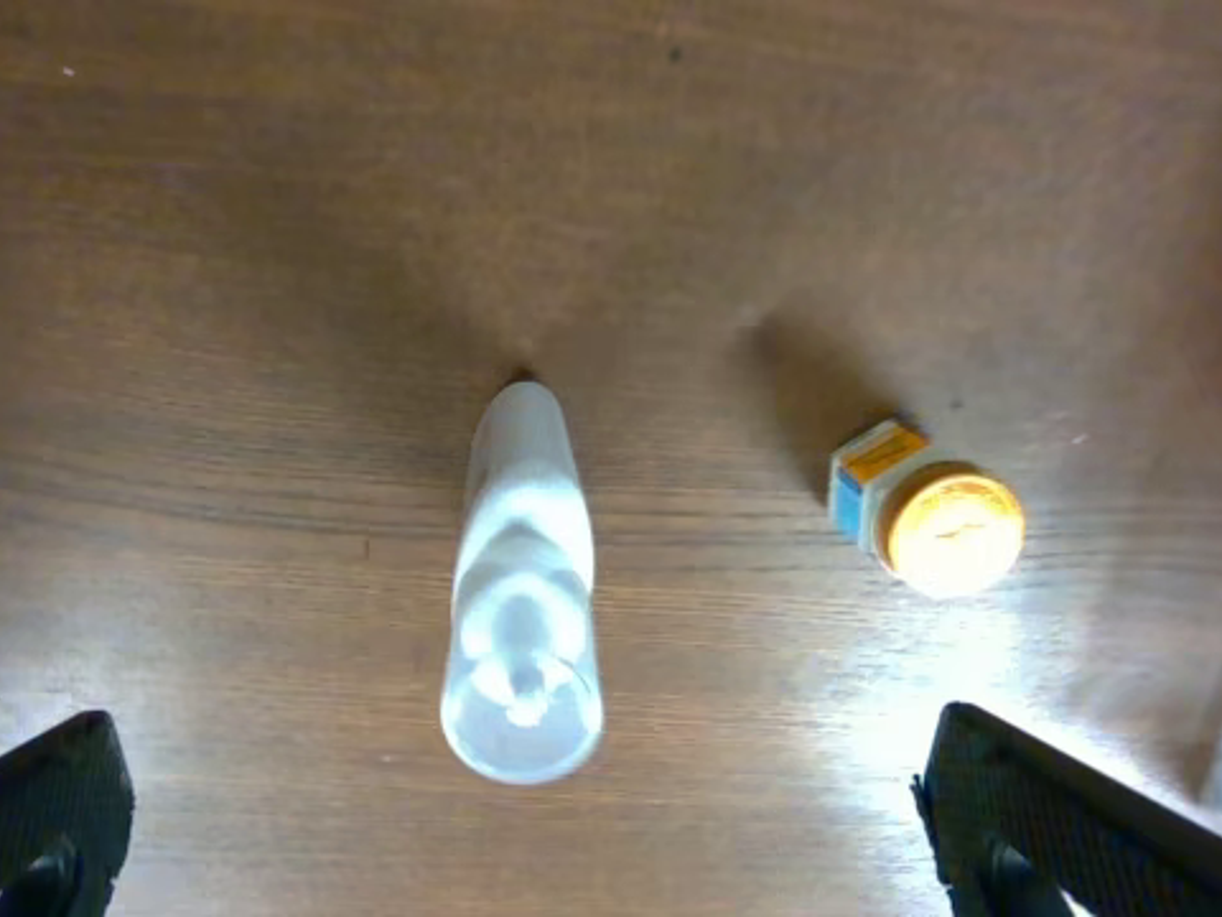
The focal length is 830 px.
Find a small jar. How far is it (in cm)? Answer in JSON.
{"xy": [920, 508], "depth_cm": 23.7}
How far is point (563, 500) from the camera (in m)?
0.19
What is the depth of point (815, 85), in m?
0.26
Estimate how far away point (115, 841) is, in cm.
9.4
